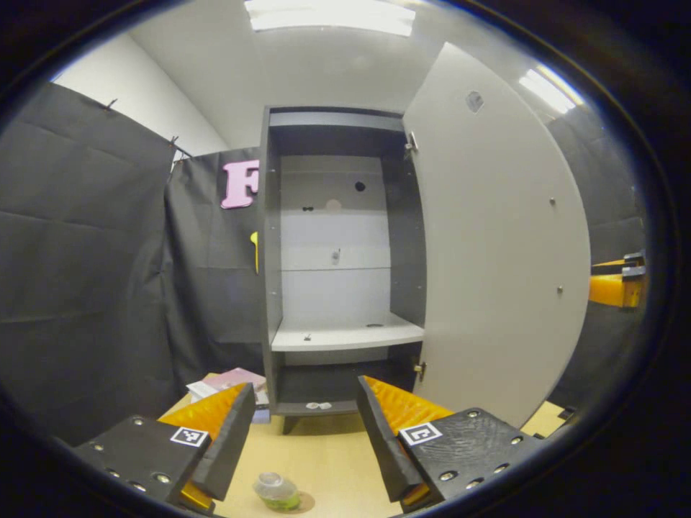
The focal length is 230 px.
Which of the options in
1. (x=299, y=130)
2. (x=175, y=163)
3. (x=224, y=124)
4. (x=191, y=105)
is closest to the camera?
(x=299, y=130)

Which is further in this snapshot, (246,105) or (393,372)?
(246,105)

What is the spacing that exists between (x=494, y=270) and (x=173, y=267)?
1252mm

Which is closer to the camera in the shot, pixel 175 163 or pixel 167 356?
pixel 167 356

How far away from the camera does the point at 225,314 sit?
947 millimetres

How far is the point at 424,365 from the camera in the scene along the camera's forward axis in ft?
1.573

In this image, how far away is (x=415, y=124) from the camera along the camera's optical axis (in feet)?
1.599

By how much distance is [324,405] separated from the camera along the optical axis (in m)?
0.487

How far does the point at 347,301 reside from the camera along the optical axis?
0.776 metres

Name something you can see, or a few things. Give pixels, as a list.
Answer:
- grey cabinet (271,237)
- wooden table (329,453)
- clear bottle (275,491)

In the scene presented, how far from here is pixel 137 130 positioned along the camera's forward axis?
0.665 m

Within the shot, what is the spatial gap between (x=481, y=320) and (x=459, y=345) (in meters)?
0.082

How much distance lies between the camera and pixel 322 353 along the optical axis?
0.752 m

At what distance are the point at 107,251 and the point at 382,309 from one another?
3.814 feet

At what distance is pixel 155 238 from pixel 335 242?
93.1 cm

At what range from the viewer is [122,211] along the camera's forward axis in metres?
0.659

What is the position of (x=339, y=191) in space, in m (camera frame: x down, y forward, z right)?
(-0.274, 0.799, -0.015)

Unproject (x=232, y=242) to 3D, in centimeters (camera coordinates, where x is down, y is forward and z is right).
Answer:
(-9.5, 104.7, -55.8)
